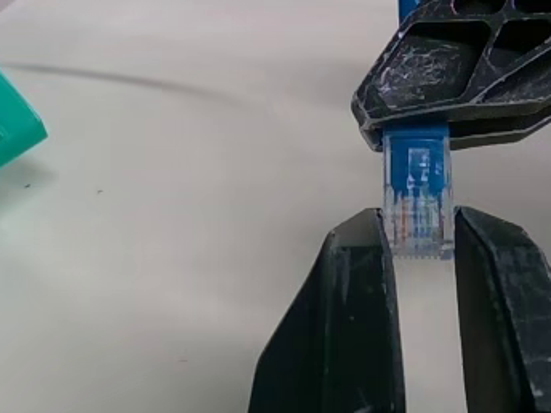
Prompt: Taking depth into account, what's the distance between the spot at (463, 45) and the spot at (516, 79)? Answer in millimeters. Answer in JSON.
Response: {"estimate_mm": 11}

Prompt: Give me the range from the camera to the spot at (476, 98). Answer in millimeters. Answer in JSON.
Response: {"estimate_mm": 94}

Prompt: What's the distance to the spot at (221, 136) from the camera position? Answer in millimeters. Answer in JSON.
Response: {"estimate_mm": 253}

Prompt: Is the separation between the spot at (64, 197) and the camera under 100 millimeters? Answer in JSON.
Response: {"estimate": false}

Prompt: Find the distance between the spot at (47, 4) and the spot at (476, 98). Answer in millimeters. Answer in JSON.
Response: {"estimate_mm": 312}

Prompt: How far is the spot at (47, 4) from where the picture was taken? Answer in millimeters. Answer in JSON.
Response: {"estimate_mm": 351}

